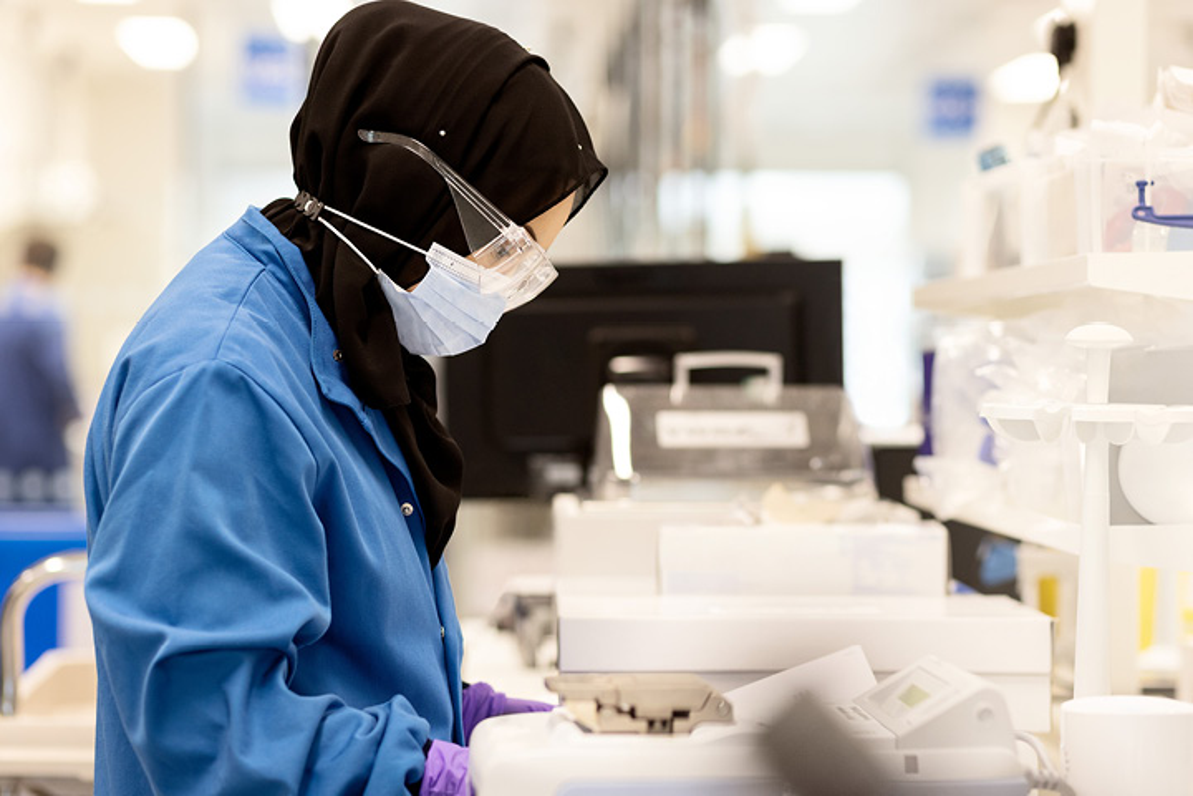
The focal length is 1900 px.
Input: How far off is the blue surgical face mask at x=441, y=314 from the white laboratory machine at x=806, y=635? No need to be exact. Spell it out.
Output: thirty-five centimetres
Input: Any idea how far the black monitor screen at x=640, y=339 is from the safety glasses temple arm at x=443, y=171? No need to be exact. Spell it out.
Output: eighty-six centimetres
Input: Roughly how far is the purple latex glove at x=492, y=707 from the clear safety glasses at x=482, y=236 in the actual scene? No need to be exact. Spell it out.
Output: thirty-seven centimetres
Input: Along whichever side is longest, how long is the clear safety glasses? No need to be exact. Spell it out.
Output: seventeen centimetres
Input: Give me the longest visible dimension of the white laboratory machine at x=806, y=635. No need to be exact. Spell it out.
Output: thirty-six centimetres
